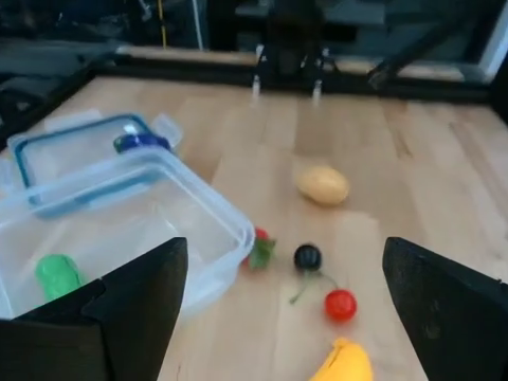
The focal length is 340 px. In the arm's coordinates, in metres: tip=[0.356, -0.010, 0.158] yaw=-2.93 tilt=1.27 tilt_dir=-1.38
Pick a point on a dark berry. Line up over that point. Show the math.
Dark berry: pixel (308, 257)
Where the gripper would land: below the picture
Error right in the picture ≈ 0.046 m
Error up in the picture ≈ 0.128 m
Picture right, in the arm's axes = (cos(yaw), sin(yaw)) = (cos(-2.93), sin(-2.93)) = (-0.978, -0.210)
Picture up, in the arm's axes = (-sin(yaw), cos(yaw)) = (0.210, -0.978)
Move = error right × picture right + error up × picture up = 0.046 × (-0.978, -0.210) + 0.128 × (0.210, -0.978) = (-0.018, -0.135) m
Goal = tip + move = (0.356, -0.010) + (-0.018, -0.135) = (0.338, -0.145) m
Length of the move = √((-0.018)² + (-0.135)²) = 0.136 m
Already lined up (within 0.02 m)? 0.136 ≥ 0.02, so no
